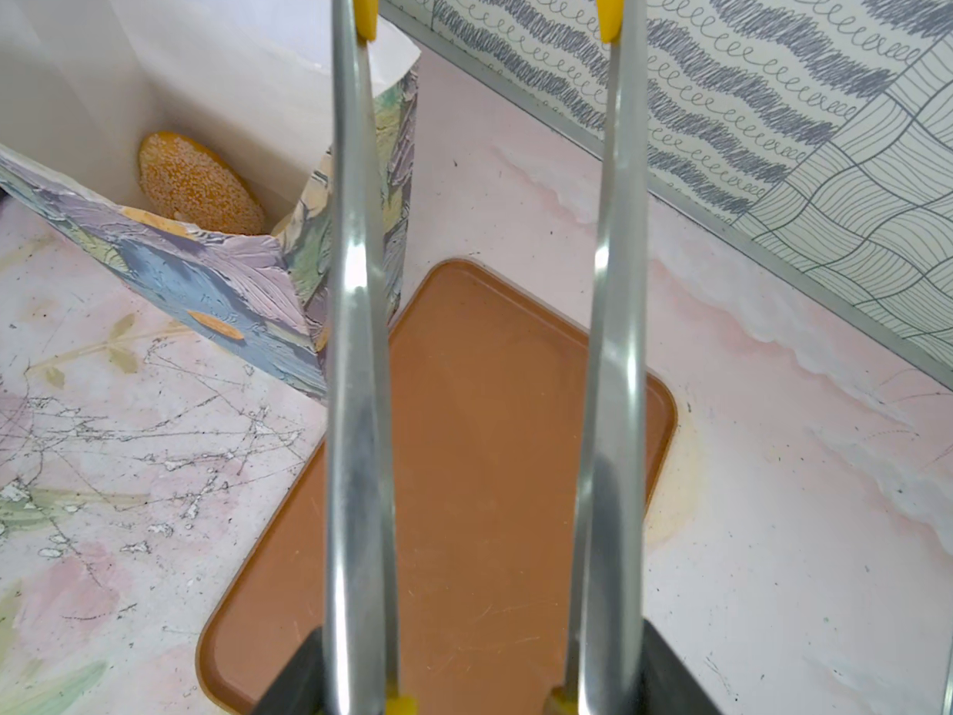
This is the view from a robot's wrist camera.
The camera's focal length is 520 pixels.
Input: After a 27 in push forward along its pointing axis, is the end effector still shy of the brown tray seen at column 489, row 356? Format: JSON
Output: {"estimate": false}
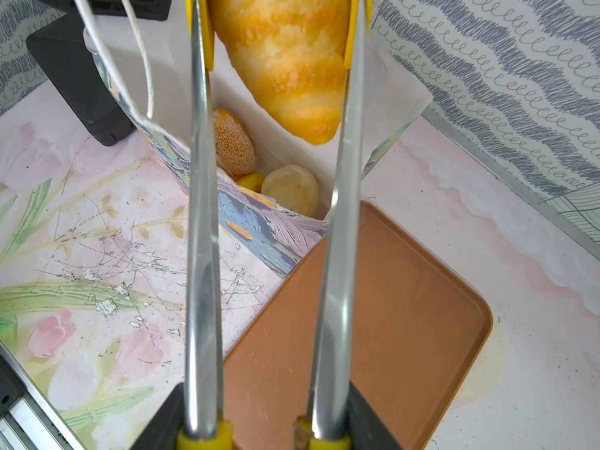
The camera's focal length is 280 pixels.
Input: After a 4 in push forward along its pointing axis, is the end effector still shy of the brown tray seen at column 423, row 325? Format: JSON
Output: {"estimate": true}
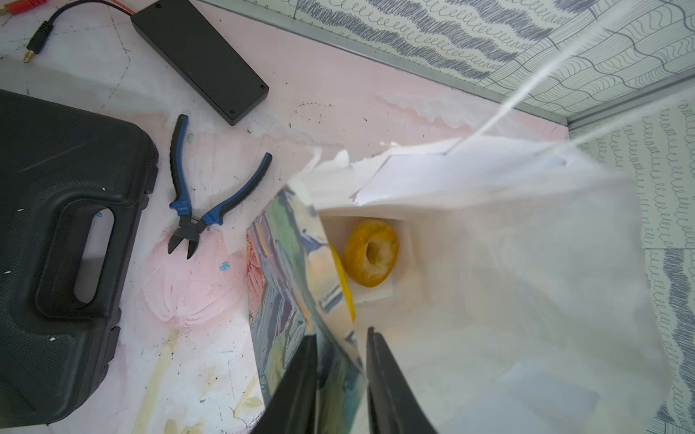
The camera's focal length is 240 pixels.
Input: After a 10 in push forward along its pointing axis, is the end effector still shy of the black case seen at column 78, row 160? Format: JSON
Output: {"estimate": false}
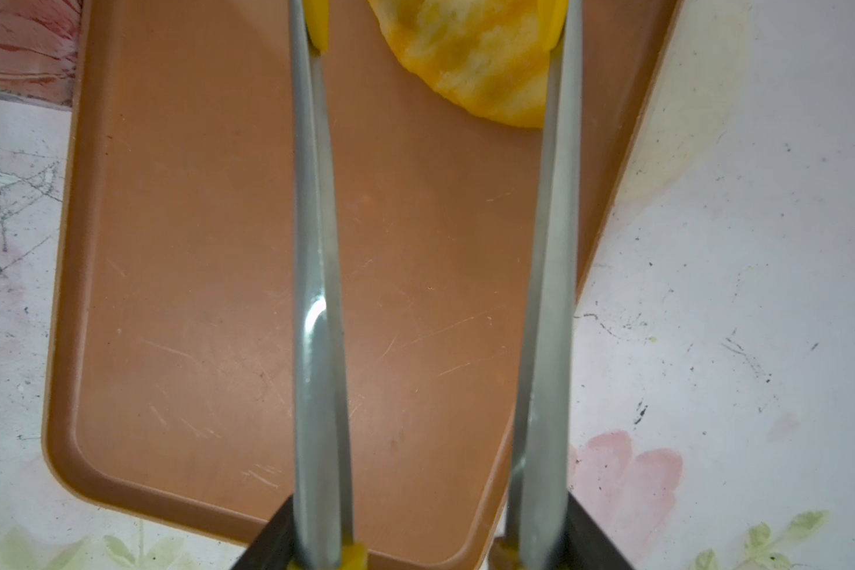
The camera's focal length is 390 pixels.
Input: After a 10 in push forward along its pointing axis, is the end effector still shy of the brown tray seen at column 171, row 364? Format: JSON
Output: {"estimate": false}
